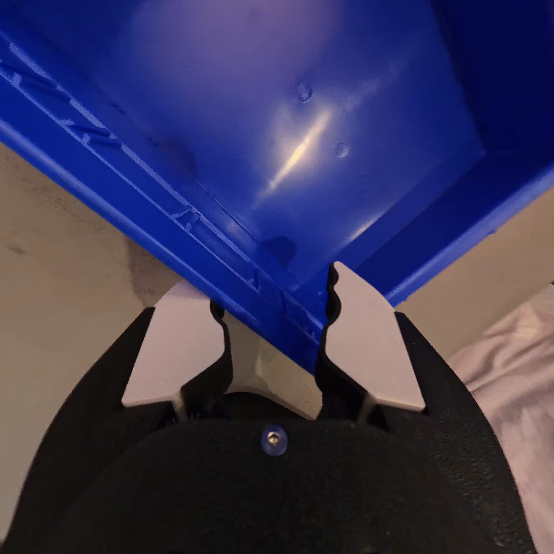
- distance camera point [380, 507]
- 4.1 centimetres
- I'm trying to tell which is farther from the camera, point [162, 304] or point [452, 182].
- point [452, 182]
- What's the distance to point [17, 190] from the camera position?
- 15.3 centimetres
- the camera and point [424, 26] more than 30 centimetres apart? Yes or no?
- no
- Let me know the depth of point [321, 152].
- 17.1 centimetres
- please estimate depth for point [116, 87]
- 14.0 centimetres
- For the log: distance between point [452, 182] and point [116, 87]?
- 25.2 centimetres
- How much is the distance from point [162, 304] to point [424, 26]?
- 22.7 centimetres
